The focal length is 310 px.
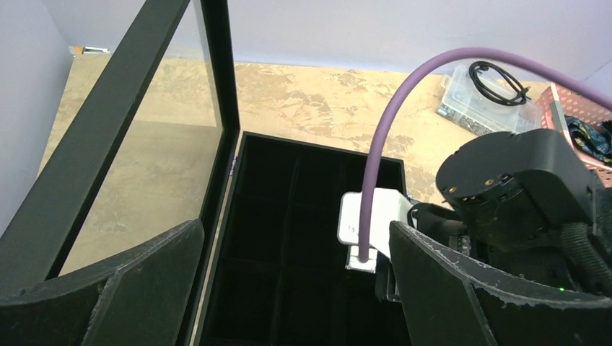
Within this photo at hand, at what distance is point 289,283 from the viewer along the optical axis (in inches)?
15.24

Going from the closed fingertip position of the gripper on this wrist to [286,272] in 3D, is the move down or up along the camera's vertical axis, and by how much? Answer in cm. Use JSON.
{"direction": "down", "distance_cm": 9.9}

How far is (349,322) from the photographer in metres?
0.39

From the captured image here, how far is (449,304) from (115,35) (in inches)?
25.97

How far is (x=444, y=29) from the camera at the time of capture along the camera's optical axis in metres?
0.61

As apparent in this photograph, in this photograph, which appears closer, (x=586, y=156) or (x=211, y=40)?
(x=211, y=40)

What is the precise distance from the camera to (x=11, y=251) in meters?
0.10

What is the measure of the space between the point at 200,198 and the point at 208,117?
0.09 metres

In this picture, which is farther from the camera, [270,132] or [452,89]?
[452,89]

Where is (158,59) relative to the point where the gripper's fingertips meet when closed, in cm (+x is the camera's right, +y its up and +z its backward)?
(-7.2, 8.4, -1.3)

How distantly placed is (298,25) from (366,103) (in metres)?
0.20

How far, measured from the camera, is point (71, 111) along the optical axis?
1.598ft

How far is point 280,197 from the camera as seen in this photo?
0.43 meters

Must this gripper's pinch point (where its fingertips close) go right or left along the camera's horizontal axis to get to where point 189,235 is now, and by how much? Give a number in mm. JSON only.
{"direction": "left", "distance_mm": 43}

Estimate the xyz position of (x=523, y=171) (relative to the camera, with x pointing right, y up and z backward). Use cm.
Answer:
(11.2, 0.2, -16.3)

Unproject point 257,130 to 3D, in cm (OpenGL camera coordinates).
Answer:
(-9.1, 7.4, -53.6)

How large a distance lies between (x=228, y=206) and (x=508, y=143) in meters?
0.30

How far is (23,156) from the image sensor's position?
417mm

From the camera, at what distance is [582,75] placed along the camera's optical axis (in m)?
0.78

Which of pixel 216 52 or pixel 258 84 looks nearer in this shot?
pixel 216 52

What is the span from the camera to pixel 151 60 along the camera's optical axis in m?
0.15

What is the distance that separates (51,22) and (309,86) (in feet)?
1.43

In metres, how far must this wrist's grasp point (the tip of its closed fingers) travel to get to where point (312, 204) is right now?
0.29

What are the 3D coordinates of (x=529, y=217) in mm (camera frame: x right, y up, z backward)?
(125, -25, -176)

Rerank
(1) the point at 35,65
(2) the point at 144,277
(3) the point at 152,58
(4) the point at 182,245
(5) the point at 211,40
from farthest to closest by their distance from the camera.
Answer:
(1) the point at 35,65
(5) the point at 211,40
(3) the point at 152,58
(4) the point at 182,245
(2) the point at 144,277

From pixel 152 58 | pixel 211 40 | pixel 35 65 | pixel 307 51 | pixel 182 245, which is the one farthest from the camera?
pixel 307 51

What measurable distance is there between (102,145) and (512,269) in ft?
0.80
